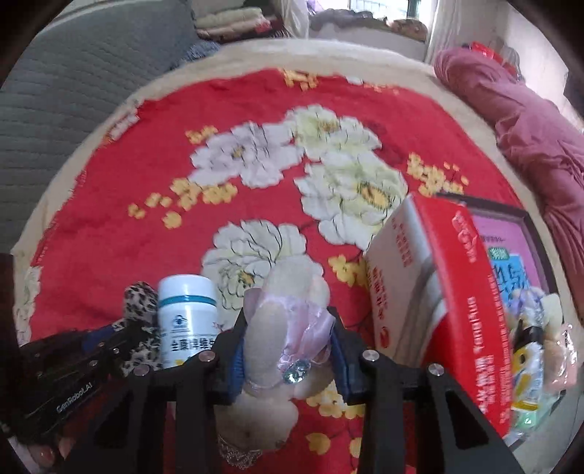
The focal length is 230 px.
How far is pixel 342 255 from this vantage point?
0.647 feet

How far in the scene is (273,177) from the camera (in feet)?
0.827

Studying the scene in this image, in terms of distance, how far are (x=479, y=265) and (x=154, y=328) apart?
9.30 inches

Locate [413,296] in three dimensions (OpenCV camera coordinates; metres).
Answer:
(0.072, 0.024, 0.115)

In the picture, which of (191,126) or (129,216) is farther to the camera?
(191,126)

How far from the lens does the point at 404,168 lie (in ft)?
0.889

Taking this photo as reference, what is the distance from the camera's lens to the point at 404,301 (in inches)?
4.83

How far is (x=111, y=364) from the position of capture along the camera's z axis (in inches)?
4.09

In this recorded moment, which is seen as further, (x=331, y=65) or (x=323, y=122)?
(x=331, y=65)

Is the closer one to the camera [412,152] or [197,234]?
[197,234]

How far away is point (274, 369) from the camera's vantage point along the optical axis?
84mm

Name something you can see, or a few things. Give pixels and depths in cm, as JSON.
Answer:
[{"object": "bottle", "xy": [188, 321], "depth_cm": 13.9}, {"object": "plush toy", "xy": [281, 328], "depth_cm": 8.4}]

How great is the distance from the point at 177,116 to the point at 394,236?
46.6cm

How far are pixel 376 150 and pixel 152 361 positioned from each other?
0.360m

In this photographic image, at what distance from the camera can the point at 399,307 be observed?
0.129 m

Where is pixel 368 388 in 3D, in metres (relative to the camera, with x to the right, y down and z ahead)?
(0.027, 0.046, 0.064)

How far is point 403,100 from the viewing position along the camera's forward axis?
1.248ft

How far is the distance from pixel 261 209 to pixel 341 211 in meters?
0.081
